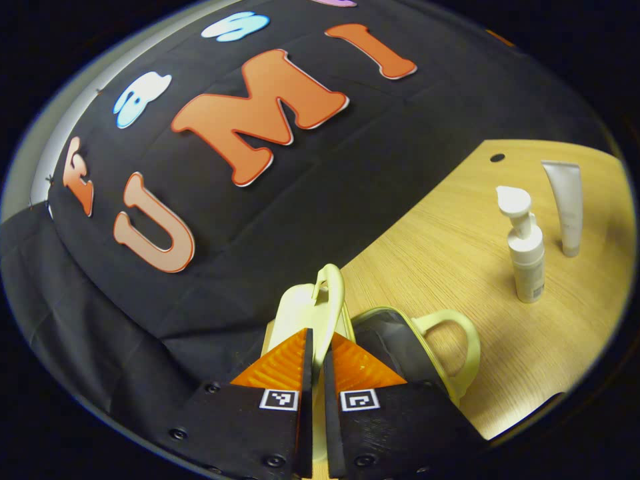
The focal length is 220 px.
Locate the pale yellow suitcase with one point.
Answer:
[403,340]

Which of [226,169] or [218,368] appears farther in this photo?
[218,368]

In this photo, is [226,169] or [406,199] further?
[406,199]

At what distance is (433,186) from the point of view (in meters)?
0.660

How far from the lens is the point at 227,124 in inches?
17.59

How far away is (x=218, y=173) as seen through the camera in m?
0.506

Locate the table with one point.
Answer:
(457, 267)

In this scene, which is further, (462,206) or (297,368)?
(462,206)

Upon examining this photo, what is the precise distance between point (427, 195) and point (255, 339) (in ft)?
3.054

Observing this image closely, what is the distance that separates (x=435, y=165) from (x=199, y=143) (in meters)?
0.744

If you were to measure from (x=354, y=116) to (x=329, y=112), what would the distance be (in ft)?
0.237

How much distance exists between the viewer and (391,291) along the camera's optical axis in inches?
18.25

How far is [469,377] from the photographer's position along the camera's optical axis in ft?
0.523

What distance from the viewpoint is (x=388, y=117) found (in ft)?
1.714

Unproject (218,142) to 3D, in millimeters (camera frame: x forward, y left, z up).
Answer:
(464, 267, 295)

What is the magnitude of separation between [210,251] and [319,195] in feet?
1.267

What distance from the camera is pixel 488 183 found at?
1.434 ft

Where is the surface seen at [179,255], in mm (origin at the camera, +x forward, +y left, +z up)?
(582, 454, -53)

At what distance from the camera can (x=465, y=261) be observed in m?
0.354
